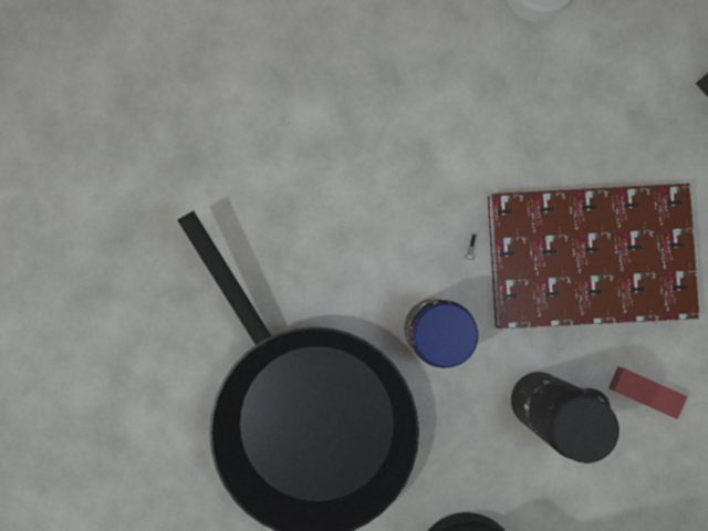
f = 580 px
Is the jar seen at (441, 332) more in the foreground than the pan seen at (306, 419)? (yes/no)
Answer: yes
How far from the camera would you say the book seen at (593, 256) is?
Answer: around 683 mm
ok so the surface at (271, 387) and the surface at (476, 340), which one is further away from the camera in this shot
Answer: the surface at (271, 387)
How far back from the lens is the surface at (64, 53)?
Answer: around 721 mm
